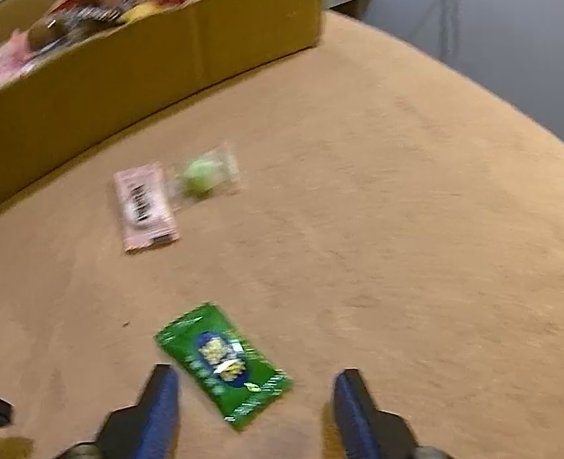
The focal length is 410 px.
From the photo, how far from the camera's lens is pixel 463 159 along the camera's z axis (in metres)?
0.200

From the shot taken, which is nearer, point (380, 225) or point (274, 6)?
point (380, 225)

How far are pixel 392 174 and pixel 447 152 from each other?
39 millimetres

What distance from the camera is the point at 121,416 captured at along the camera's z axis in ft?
0.275

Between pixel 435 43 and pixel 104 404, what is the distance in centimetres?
72.1

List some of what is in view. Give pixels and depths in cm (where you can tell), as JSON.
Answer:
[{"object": "cardboard box", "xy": [130, 74], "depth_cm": 18.5}, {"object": "printed green packet", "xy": [223, 366], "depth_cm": 13.1}, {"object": "pink packet", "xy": [147, 207], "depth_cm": 17.2}, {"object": "clear-wrapped green candy", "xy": [207, 174]}]

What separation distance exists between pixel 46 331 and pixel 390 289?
0.137 m

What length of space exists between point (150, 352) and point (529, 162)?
8.59 inches

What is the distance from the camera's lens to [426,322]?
0.147 metres

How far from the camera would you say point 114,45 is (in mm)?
166

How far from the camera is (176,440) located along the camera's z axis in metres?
0.119

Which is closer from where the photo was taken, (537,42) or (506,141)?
(506,141)

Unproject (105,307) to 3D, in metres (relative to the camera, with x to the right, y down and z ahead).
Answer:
(-0.068, 0.029, 0.146)

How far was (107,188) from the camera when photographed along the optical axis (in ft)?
0.599

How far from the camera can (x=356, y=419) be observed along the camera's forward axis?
0.092m

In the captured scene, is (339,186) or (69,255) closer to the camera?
(69,255)

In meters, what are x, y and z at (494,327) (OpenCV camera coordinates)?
(0.086, 0.037, 0.146)

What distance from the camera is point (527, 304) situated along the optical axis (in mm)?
151
